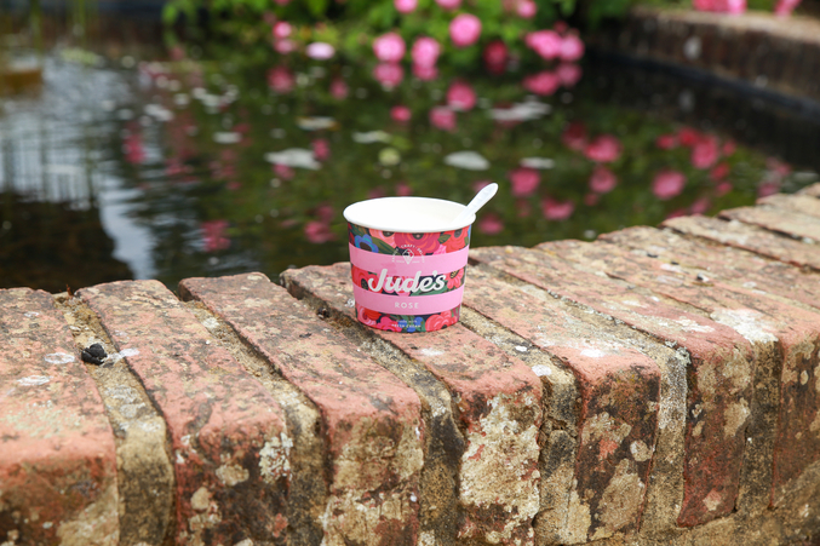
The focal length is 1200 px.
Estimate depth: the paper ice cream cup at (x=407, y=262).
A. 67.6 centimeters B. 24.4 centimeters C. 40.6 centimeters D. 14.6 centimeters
A
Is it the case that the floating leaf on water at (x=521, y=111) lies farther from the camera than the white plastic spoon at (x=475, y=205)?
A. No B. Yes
B
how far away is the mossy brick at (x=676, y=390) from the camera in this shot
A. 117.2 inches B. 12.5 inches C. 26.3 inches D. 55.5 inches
C
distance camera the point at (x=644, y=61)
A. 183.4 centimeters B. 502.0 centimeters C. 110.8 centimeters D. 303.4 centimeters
D
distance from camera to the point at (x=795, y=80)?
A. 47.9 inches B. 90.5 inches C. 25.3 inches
B
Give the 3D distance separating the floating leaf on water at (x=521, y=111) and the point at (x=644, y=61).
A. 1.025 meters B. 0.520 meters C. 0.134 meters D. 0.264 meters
A
